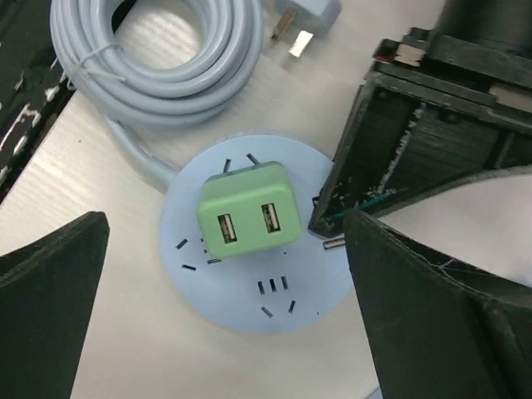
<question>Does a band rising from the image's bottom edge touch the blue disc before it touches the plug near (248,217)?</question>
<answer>Yes.</answer>
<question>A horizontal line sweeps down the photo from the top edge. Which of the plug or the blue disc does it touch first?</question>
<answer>The plug.</answer>
